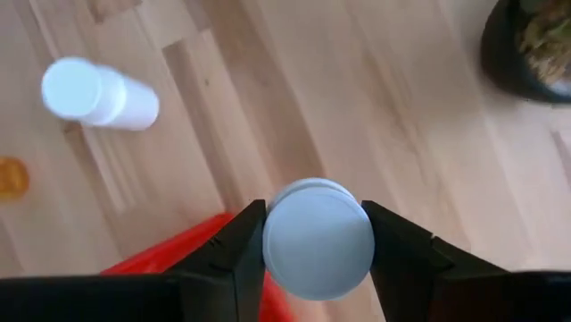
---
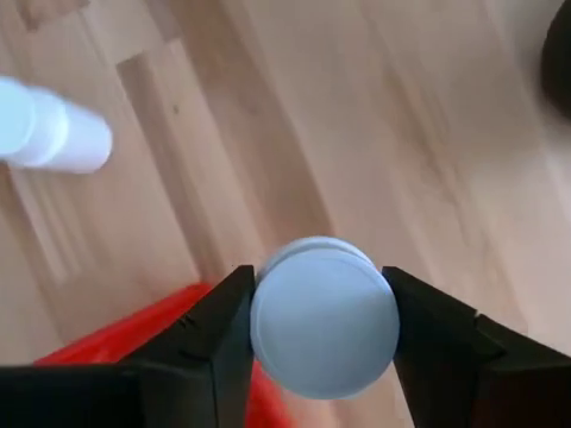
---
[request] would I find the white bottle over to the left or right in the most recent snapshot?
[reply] left
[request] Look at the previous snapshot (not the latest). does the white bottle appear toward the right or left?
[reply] left
